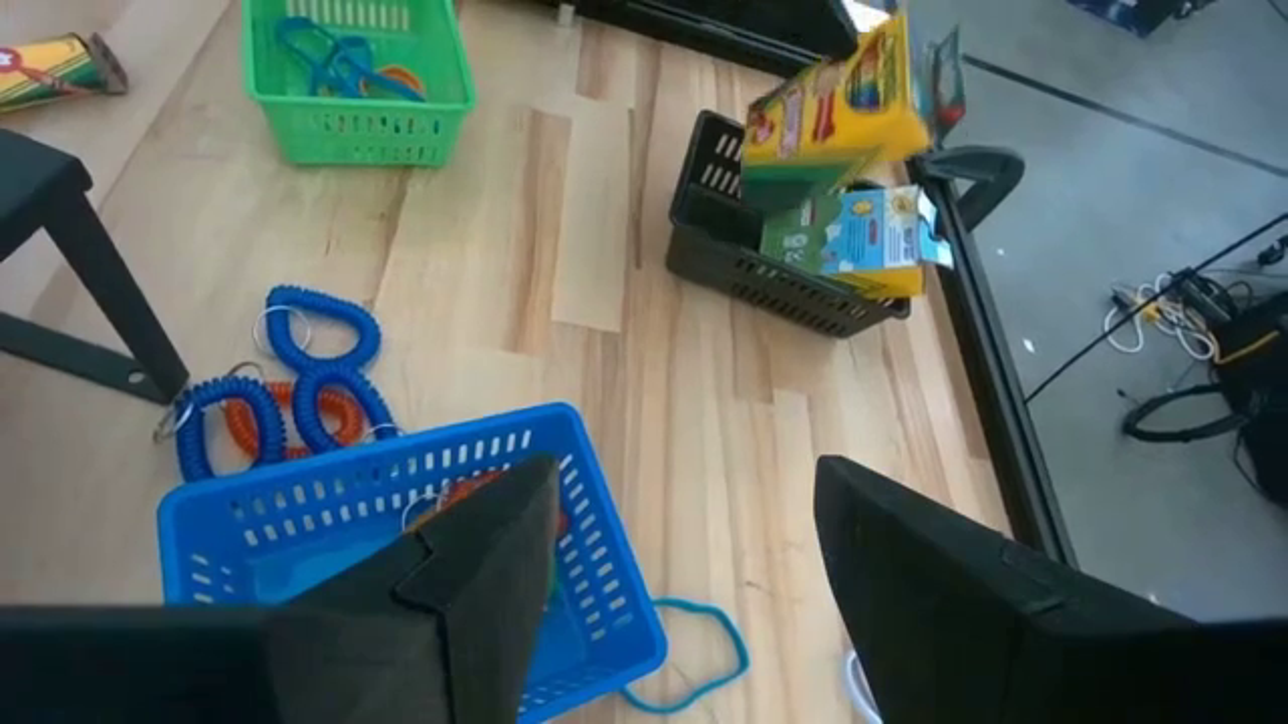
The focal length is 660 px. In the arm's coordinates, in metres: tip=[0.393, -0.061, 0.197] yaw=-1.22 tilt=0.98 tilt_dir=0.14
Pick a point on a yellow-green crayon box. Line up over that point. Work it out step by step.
Yellow-green crayon box: at (838, 121)
Going straight down, the gripper lands at: (518, 670)
Error right in the image ≈ 0.112 m
Error up in the image ≈ 0.235 m
Image right, in the arm's axes = (cos(yaw), sin(yaw)) = (cos(-1.22), sin(-1.22)) = (0.344, -0.939)
Image up, in the arm's axes = (-sin(yaw), cos(yaw)) = (0.939, 0.344)
Move = error right * image right + error up * image up = 0.112 * (0.344, -0.939) + 0.235 * (0.939, 0.344) = (0.259, -0.024) m
New position = tip + move = (0.393, -0.061) + (0.259, -0.024) = (0.652, -0.085) m
Distance to move = sqrt(0.259^2 + (-0.024)^2) = 0.260 m
Lined up before the move (within 0.02 m)? 0.260 >= 0.02, so no
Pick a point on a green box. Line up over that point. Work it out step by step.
Green box: at (359, 131)
Going straight down, the gripper lands at: (518, 670)
Error right in the image ≈ -0.123 m
Error up in the image ≈ 0.259 m
Image right, in the arm's axes = (cos(yaw), sin(yaw)) = (cos(-1.22), sin(-1.22)) = (0.344, -0.939)
Image up, in the arm's axes = (-sin(yaw), cos(yaw)) = (0.939, 0.344)
Move = error right * image right + error up * image up = -0.123 * (0.344, -0.939) + 0.259 * (0.939, 0.344) = (0.201, 0.205) m
New position = tip + move = (0.393, -0.061) + (0.201, 0.205) = (0.594, 0.144) m
Distance to move = sqrt(0.201^2 + 0.205^2) = 0.287 m
Lined up before the move (within 0.02 m)? 0.287 >= 0.02, so no
